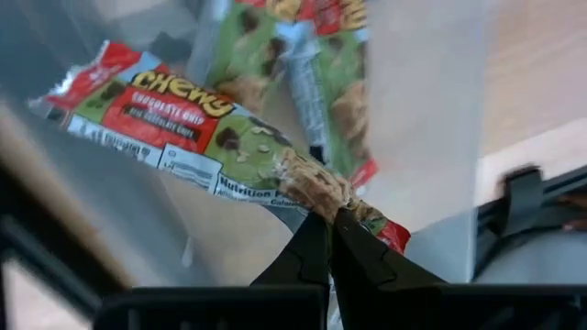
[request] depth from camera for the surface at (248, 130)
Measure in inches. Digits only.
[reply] 4.3
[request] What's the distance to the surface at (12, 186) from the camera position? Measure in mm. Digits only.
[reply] 167
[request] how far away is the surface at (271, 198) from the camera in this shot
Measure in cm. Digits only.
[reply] 10.7
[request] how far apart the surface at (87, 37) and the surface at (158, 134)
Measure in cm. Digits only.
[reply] 7.5
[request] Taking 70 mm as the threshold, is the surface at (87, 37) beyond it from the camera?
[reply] yep
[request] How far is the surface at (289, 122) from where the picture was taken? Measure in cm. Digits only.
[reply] 16.8
